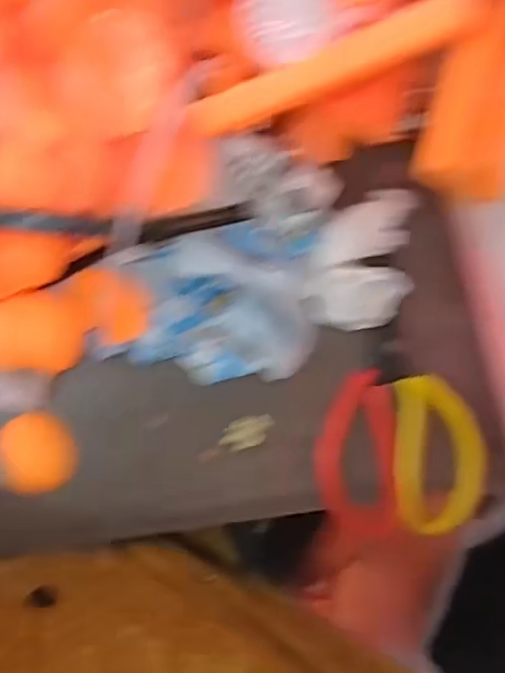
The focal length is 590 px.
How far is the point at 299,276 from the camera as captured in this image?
31.8 centimetres

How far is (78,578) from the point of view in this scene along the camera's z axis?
261mm

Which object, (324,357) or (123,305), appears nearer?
(123,305)

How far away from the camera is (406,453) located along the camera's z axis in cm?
33.8

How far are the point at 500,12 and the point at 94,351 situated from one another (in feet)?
0.72

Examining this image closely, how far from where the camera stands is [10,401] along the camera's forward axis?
28.2cm

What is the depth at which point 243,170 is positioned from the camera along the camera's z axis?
0.30m

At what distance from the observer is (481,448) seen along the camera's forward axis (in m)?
0.35

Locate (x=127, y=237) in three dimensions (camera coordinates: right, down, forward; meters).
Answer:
(-0.060, -0.043, 0.269)

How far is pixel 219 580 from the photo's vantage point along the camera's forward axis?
0.29 meters

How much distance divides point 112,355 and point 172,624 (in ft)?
0.45

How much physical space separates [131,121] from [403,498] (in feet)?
0.79

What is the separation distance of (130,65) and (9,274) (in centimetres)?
10.8

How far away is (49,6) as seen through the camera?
24.9 cm

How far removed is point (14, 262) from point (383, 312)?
193 mm

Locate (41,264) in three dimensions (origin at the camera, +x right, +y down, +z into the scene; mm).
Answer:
(-105, -33, 279)

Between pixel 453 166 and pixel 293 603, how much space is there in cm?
21.4

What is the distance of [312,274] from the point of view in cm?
31.9

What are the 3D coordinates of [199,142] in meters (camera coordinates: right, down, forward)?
(-0.026, -0.081, 0.262)
